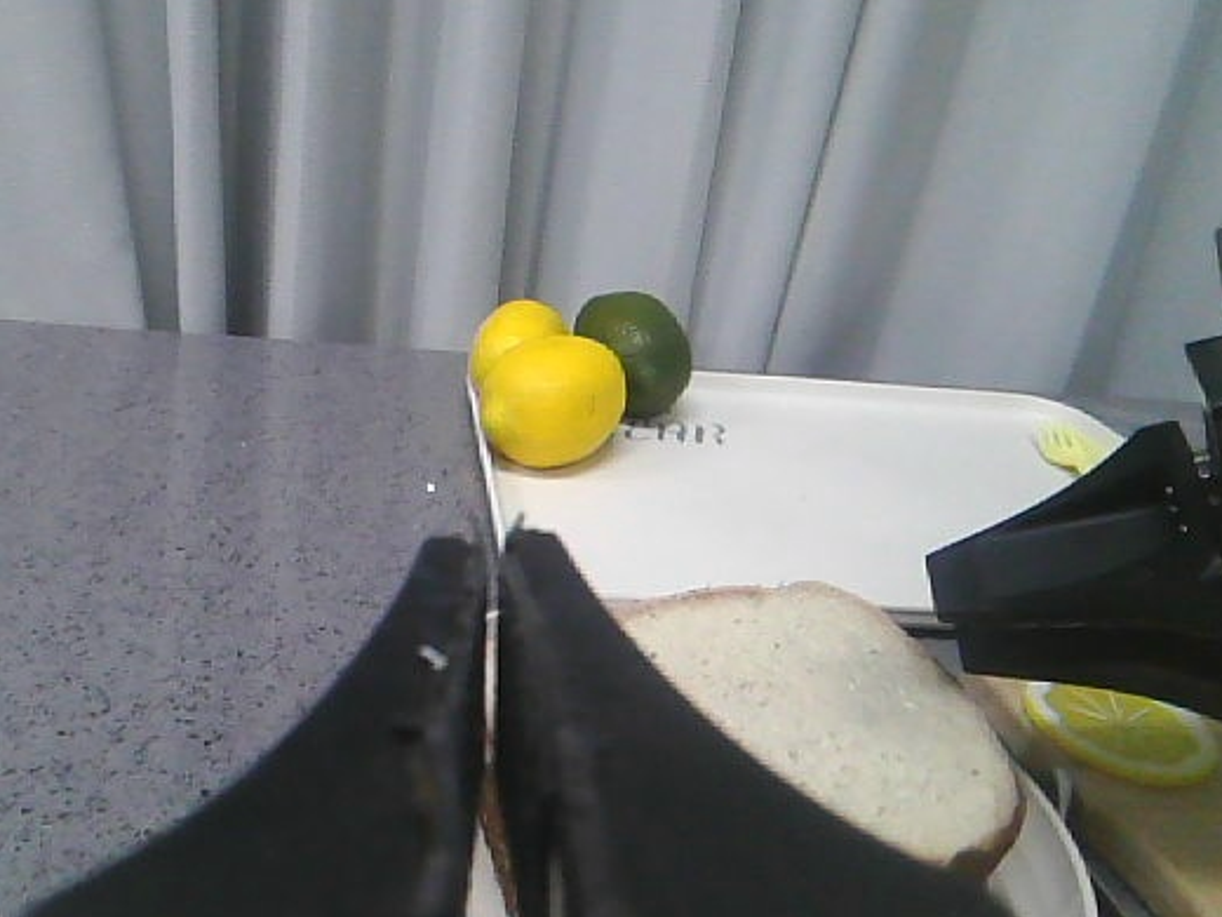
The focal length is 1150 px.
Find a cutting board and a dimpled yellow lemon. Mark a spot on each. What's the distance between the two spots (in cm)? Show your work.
Cutting board: pixel (1169, 838), depth: about 33.3 cm
Dimpled yellow lemon: pixel (558, 391), depth: about 54.6 cm
Difference in the image plane: about 20.1 cm
Depth difference = 54.6 - 33.3 = 21.3 cm
Straight-line distance = sqrt(difference in the image plane^2 + depth difference^2) = sqrt(20.1^2 + 21.3^2) = 29.3 cm
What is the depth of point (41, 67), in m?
0.666
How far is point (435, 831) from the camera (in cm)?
6.9
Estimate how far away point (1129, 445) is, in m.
0.306
